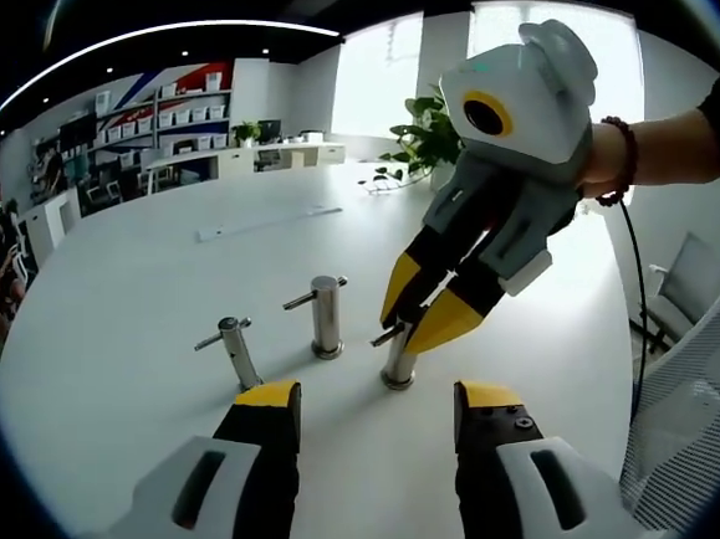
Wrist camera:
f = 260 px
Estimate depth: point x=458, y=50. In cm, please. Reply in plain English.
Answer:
The camera is separated from point x=458, y=50 by 190.2cm.
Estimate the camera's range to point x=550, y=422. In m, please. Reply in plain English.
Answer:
Measured from the camera, point x=550, y=422 is 0.137m away.
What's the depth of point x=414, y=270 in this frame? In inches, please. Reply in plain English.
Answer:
The distance from the camera to point x=414, y=270 is 6.1in.
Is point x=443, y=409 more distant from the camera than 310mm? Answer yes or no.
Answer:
no
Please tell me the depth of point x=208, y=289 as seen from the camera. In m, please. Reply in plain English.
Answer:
The depth of point x=208, y=289 is 0.264m.
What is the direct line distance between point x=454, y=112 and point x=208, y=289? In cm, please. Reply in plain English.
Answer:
Taking depth into account, point x=454, y=112 and point x=208, y=289 are 28.8cm apart.
